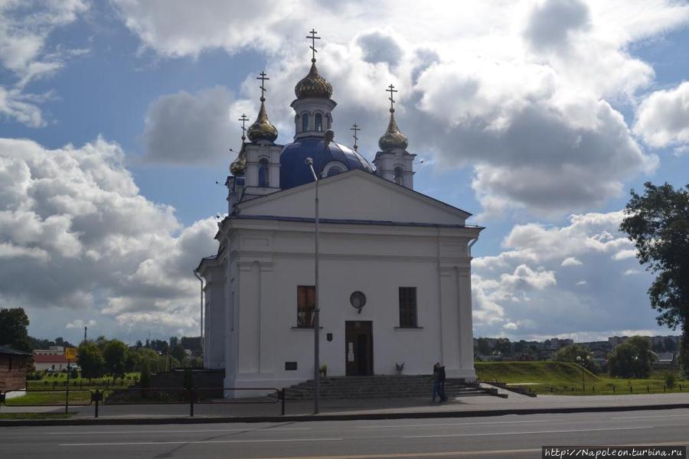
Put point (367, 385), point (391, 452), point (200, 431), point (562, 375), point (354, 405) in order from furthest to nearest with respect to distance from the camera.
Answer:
1. point (562, 375)
2. point (367, 385)
3. point (354, 405)
4. point (200, 431)
5. point (391, 452)

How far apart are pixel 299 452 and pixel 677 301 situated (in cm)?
3225

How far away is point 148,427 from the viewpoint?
757 inches

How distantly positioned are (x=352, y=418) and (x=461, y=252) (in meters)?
15.4

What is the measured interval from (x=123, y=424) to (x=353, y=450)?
9.82 m

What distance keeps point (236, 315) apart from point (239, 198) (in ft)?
49.5

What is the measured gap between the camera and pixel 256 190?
128ft

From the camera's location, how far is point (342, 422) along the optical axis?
20766 millimetres

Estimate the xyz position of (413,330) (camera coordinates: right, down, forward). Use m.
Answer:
(3.25, 4.72, 34.41)

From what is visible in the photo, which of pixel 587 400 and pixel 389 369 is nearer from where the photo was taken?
pixel 587 400

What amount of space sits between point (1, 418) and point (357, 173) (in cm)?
1921

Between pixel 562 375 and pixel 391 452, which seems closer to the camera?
pixel 391 452

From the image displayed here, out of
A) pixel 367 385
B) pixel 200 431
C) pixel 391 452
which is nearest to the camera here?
pixel 391 452

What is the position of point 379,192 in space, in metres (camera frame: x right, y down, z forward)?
(1.68, -1.79, 35.28)

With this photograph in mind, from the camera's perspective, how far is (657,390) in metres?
35.0

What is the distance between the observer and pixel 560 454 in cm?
1216

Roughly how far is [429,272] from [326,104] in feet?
48.7

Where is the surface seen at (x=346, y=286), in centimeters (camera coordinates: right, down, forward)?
(9, 263, 3384)

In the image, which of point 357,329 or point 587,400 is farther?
point 357,329

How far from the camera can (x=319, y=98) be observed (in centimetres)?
4512

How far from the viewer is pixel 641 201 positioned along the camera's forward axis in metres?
40.7

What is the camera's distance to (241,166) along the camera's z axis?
51.0 m

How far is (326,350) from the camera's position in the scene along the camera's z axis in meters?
33.2
